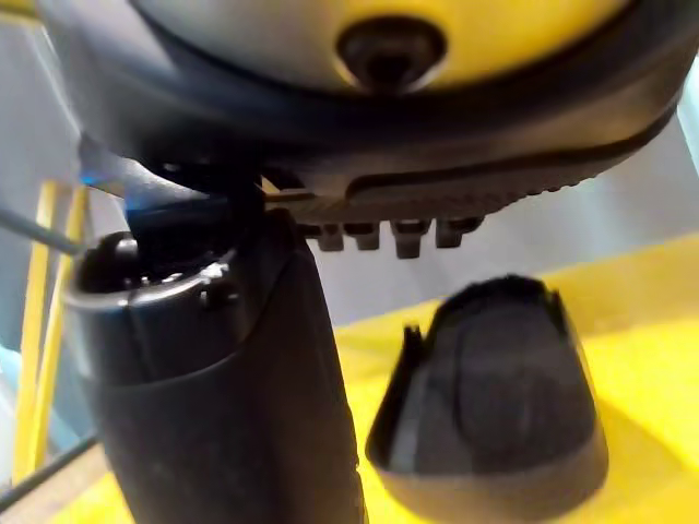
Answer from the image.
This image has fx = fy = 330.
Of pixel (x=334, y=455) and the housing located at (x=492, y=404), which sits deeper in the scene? The housing located at (x=492, y=404).
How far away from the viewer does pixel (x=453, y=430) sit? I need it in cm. 19.2 centimetres.
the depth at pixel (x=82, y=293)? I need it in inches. 2.0 inches.
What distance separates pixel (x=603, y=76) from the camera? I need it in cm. 4.7 centimetres.
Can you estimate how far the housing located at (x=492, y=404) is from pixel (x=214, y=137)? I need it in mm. 203 millimetres.
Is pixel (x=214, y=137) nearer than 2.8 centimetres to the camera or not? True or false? False.
